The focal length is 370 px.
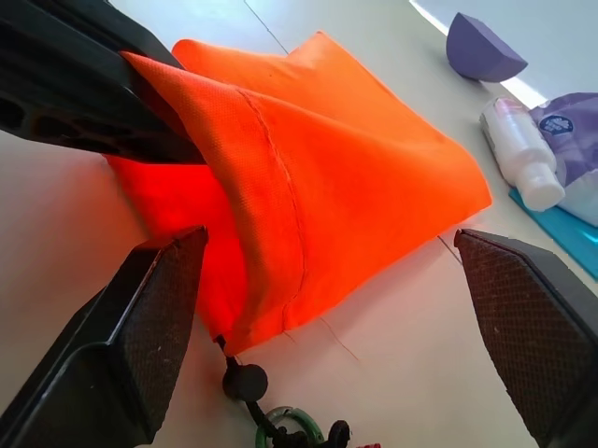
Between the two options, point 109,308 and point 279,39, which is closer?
point 109,308

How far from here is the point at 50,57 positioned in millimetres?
64

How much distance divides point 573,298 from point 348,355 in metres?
0.087

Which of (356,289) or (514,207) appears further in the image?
(514,207)

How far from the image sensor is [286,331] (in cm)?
13.3

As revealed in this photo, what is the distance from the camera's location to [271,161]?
8.5cm

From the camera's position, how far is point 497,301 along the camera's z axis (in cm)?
7.8

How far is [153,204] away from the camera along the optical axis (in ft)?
0.440

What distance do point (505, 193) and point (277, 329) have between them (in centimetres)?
26.6

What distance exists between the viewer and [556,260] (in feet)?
0.232

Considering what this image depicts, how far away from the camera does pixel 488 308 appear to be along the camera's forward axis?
82 mm

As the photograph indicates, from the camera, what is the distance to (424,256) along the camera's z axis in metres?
0.195

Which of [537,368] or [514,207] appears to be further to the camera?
[514,207]

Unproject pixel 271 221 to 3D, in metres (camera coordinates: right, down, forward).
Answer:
(-0.005, -0.001, 0.083)

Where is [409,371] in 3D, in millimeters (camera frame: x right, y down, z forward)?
(44, 56, 141)

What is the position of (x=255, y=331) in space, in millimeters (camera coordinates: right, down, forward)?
(-11, 29, 99)

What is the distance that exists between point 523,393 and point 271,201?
0.062 metres

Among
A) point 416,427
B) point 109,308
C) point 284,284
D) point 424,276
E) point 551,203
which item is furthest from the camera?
point 551,203

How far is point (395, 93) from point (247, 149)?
1.017 feet

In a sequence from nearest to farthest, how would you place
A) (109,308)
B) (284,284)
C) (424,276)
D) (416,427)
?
(109,308), (284,284), (416,427), (424,276)

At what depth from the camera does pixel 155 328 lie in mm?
67

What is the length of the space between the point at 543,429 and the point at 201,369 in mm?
86

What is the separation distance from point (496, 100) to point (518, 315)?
0.361m
